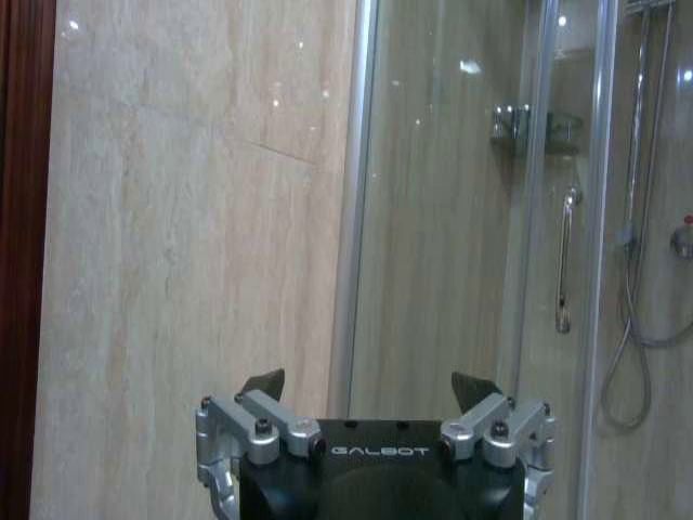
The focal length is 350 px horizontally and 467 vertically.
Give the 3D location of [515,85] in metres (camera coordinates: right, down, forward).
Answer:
(0.265, -0.217, 0.566)

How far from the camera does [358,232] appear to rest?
76.5 centimetres

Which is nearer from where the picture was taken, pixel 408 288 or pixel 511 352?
pixel 511 352

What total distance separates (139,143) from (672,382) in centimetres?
142.7

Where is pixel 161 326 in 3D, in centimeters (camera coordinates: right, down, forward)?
(-29.8, 7.3, 55.0)

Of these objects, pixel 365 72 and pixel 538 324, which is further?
pixel 365 72

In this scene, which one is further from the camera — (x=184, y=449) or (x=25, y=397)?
(x=184, y=449)

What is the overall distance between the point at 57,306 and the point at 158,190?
0.174m

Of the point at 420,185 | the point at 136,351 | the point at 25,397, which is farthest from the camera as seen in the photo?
the point at 420,185

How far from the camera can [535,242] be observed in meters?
0.530

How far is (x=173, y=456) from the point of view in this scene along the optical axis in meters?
0.573

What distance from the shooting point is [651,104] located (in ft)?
3.619

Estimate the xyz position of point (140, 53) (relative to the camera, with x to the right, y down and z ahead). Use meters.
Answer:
(-0.307, -0.229, 0.506)

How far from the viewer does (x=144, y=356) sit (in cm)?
53.7

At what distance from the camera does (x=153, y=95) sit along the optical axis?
52.1 centimetres

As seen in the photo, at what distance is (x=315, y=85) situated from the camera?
0.706 metres

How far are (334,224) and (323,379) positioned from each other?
25.4cm

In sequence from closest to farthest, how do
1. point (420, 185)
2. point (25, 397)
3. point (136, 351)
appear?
point (25, 397) → point (136, 351) → point (420, 185)

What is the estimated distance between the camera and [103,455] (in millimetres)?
510

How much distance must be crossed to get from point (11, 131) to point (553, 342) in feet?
2.427

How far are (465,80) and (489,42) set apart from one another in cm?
5.9

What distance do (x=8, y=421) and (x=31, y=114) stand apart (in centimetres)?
28.4

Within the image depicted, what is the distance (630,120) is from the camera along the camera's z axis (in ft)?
3.700
